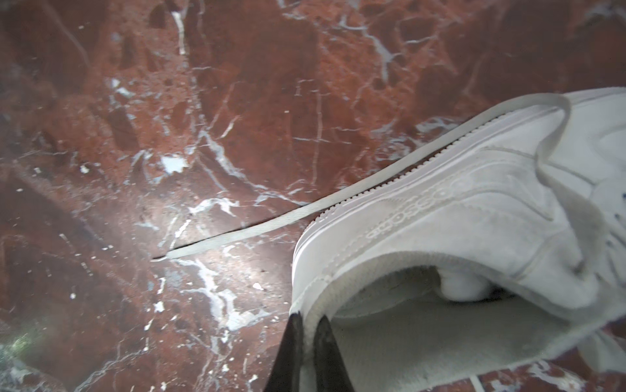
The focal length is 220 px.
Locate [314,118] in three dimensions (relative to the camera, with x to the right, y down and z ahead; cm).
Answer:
(0.7, -5.7, 16.9)

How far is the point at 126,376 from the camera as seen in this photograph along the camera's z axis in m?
0.219

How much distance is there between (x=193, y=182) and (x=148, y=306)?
0.395ft

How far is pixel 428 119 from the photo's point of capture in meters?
0.165

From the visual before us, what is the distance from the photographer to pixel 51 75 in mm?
174

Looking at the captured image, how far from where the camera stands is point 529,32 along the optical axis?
0.499 feet

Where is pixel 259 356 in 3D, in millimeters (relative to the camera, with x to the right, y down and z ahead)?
(-42, 139, 207)

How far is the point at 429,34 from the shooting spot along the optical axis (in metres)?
0.156

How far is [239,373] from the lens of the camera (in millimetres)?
211

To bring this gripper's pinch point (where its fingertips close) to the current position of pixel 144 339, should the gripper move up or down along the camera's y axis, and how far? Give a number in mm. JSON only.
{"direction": "down", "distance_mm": 77}

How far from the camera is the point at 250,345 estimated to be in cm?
20.5

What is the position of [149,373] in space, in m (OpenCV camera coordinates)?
(-0.153, 0.162, 0.217)

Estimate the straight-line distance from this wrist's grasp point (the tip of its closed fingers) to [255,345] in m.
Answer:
0.142

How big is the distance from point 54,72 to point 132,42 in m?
0.070

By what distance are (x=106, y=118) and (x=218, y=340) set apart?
203 mm

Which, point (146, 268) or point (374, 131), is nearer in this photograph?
point (374, 131)

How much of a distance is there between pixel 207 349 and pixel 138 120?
7.84 inches

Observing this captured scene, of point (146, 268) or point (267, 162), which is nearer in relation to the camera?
point (267, 162)

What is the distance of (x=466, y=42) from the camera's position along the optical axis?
0.155 metres

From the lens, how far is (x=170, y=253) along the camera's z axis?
19.4 cm

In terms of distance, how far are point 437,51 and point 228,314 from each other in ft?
0.853

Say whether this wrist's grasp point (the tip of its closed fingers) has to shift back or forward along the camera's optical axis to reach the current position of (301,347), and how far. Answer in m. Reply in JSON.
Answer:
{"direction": "back", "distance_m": 0.018}

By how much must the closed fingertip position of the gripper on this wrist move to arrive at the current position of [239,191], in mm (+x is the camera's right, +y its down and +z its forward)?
(-53, -55, 87)

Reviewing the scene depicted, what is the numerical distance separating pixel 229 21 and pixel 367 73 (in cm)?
10.7
